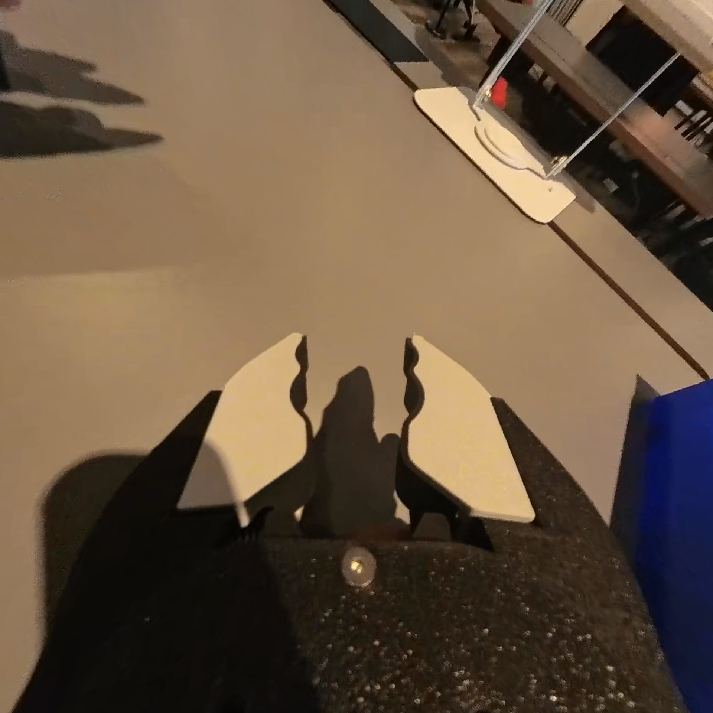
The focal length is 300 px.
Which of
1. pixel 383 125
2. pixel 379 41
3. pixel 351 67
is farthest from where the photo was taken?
pixel 379 41

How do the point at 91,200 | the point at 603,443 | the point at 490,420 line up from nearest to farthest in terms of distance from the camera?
the point at 490,420 < the point at 91,200 < the point at 603,443

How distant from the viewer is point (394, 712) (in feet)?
0.12

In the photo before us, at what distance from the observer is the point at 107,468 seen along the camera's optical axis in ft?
0.39

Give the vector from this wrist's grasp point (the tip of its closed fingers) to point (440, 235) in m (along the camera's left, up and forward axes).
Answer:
(-0.076, 0.098, 0.126)

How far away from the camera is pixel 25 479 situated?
0.11 m

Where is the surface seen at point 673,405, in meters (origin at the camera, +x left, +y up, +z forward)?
(-0.271, -0.042, 0.255)

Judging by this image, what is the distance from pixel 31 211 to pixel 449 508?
22.7cm

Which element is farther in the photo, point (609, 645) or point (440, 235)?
point (440, 235)

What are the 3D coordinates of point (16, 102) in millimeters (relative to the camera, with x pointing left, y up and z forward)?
(195, 145, 171)

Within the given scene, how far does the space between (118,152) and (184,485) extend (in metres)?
0.22

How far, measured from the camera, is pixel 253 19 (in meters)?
0.30

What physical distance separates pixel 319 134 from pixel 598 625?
0.33m

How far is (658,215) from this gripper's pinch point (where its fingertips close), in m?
1.77

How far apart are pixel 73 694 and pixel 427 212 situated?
312 millimetres

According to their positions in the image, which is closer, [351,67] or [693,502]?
[693,502]

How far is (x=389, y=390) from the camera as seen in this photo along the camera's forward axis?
0.598 ft

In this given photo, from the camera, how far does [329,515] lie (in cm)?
14.2

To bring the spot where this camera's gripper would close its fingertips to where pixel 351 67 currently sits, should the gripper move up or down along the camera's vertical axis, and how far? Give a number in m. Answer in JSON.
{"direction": "up", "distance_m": 0.317}

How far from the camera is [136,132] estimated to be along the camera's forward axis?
7.63 inches

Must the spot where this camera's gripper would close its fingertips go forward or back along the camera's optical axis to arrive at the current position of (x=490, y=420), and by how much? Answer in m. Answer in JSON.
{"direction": "back", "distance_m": 0.062}

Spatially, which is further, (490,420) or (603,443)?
(603,443)

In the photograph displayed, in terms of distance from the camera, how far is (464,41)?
3296mm

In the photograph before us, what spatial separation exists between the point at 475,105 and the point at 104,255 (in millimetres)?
474

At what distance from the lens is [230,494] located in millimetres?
63

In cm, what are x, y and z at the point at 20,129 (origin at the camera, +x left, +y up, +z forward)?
(18.6, 12.6, 16.6)

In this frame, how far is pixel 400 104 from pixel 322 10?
6.72 inches
